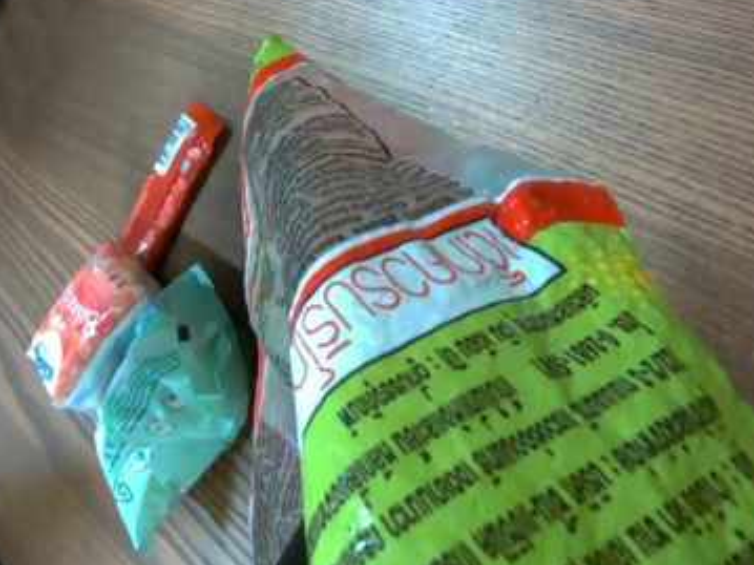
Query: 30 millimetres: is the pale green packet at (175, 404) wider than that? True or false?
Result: True.
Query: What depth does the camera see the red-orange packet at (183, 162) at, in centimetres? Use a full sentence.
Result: In this image, the depth of the red-orange packet at (183, 162) is roughly 35.8 centimetres.
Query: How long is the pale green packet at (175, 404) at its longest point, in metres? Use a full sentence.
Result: The longest side of the pale green packet at (175, 404) is approximately 0.116 metres.
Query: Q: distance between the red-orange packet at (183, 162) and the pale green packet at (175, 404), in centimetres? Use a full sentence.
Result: The direct distance between the red-orange packet at (183, 162) and the pale green packet at (175, 404) works out to 12.7 centimetres.
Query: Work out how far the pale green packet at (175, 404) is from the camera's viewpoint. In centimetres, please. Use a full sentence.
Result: From the lens, the pale green packet at (175, 404) is about 30.4 centimetres away.
